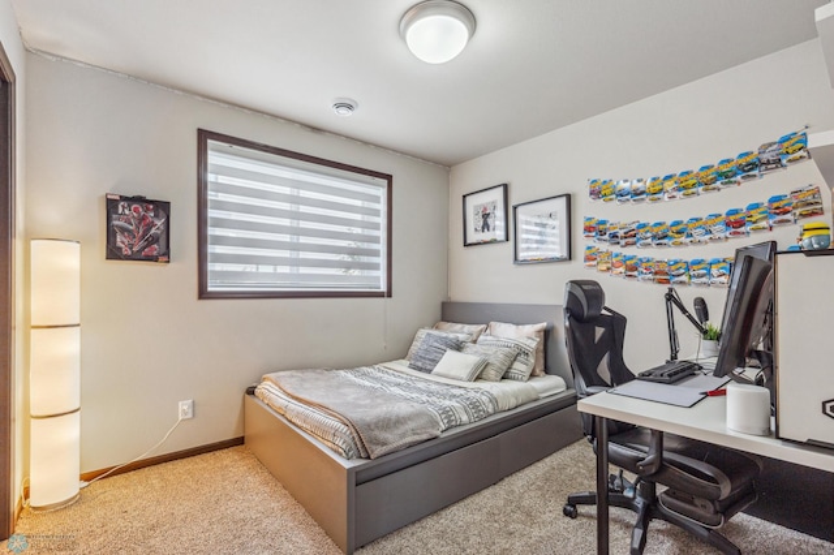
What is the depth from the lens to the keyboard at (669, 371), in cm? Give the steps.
Edge pixels: (636, 378), (702, 367)
Physical size across the line of sight ~ 29.2 cm
Size in the image = sqrt((702 - 636)**2 + (378 - 367)**2) = 67 px
Focal length ~ 400 px
Depth = focal length * physical size / size in the image = 400 * 29.2 / 67 = 174.3 cm
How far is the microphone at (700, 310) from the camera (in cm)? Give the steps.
Edge pixels: (698, 296), (705, 323)
Physical size across the line of sight ~ 16.6 cm
Size in the image = sqrt((705 - 698)**2 + (323 - 296)**2) = 28 px
Depth = focal length * physical size / size in the image = 400 * 16.6 / 28 = 237.1 cm
